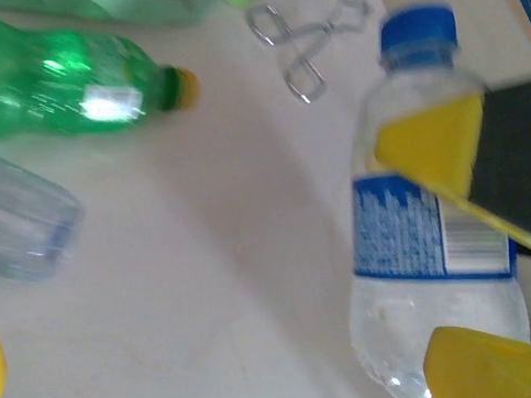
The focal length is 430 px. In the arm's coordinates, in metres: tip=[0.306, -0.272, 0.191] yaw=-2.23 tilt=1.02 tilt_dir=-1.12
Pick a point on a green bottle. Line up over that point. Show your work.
Green bottle: pixel (41, 81)
Spot straight below the gripper: (22, 369)
Offset right in the image ≈ -0.027 m (measured parallel to the ground, though from here the point appears right of the landing spot)
Offset up in the image ≈ 0.130 m
Image right, in the arm's axes = (cos(yaw), sin(yaw)) = (cos(-2.23), sin(-2.23)) = (-0.612, -0.790)
Image up, in the arm's axes = (-sin(yaw), cos(yaw)) = (0.790, -0.612)
Move = offset right * image right + offset up * image up = -0.027 * (-0.612, -0.790) + 0.130 * (0.790, -0.612) = (0.119, -0.058) m
Target = tip + move = (0.306, -0.272) + (0.119, -0.058) = (0.425, -0.330) m
Distance to move = sqrt(0.119^2 + (-0.058)^2) = 0.132 m
Lined up before the move (within 0.02 m)? 0.132 >= 0.02, so no
